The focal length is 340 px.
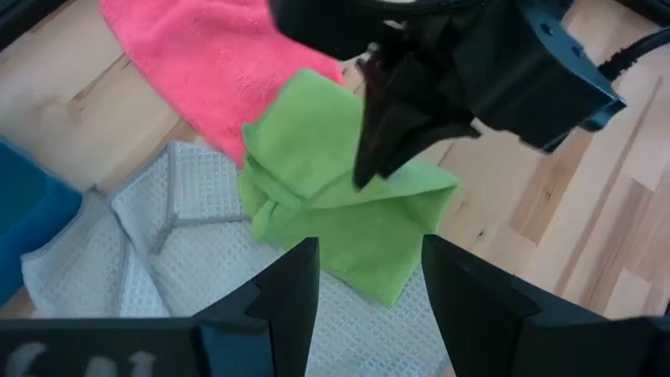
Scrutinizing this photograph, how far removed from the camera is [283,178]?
313 mm

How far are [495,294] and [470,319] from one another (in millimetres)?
12

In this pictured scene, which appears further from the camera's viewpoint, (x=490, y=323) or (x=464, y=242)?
(x=464, y=242)

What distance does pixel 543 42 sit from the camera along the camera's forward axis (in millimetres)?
122

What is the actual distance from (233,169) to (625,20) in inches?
21.13

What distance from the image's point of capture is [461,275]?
78mm

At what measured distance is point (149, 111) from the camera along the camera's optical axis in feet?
1.164

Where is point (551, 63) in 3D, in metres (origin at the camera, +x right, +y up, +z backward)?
(0.076, 0.046, -0.120)

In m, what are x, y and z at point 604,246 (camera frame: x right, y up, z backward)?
(0.284, -0.058, -0.358)

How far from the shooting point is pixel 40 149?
1.097 feet

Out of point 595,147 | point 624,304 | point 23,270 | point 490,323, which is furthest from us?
point 595,147

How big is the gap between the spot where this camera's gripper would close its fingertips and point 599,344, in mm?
71

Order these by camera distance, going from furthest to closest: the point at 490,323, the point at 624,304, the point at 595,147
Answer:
the point at 595,147 → the point at 624,304 → the point at 490,323

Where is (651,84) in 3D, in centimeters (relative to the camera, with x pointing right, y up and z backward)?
(39.3, 13.5, -42.1)

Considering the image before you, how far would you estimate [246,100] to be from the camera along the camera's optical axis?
36.2 centimetres

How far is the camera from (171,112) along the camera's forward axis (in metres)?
0.357

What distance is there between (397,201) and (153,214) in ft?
0.758

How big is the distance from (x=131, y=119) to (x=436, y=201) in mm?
324

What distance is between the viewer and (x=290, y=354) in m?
0.069

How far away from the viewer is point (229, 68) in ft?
1.210

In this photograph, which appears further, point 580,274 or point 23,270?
point 580,274

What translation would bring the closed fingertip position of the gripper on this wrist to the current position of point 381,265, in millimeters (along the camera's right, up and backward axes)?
(30, -48, -202)

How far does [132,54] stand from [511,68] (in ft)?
1.255

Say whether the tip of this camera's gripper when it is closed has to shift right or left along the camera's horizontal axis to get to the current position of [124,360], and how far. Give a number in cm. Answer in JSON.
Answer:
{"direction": "left", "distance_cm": 3.3}

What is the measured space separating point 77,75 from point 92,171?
112mm

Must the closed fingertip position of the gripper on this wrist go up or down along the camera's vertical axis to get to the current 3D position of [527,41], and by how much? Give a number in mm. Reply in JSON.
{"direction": "up", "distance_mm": 76}
